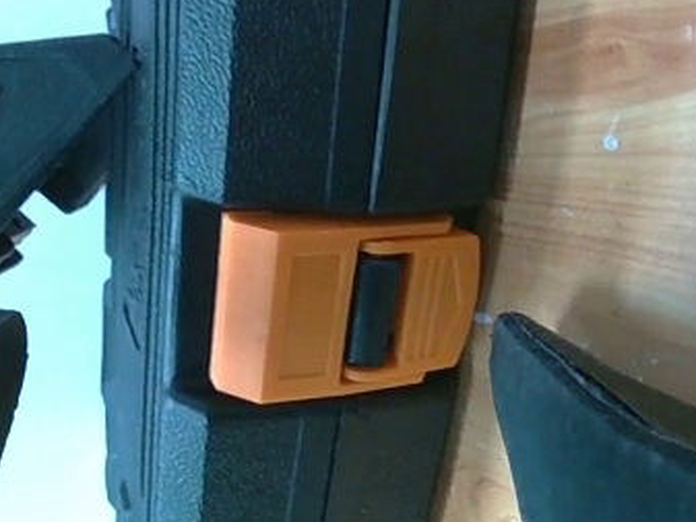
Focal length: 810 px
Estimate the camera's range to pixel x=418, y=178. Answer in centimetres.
16
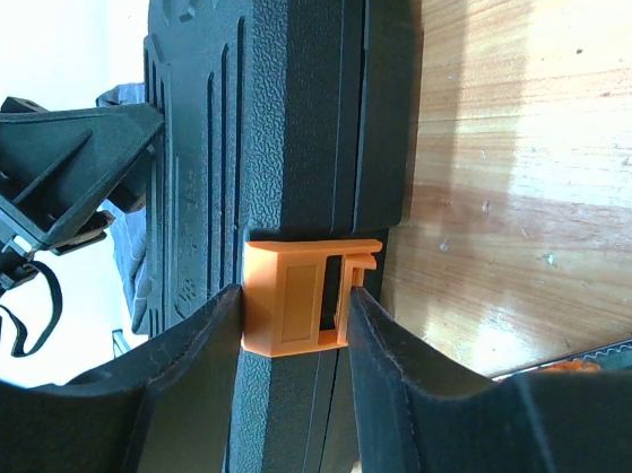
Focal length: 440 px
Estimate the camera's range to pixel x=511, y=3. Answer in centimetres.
14
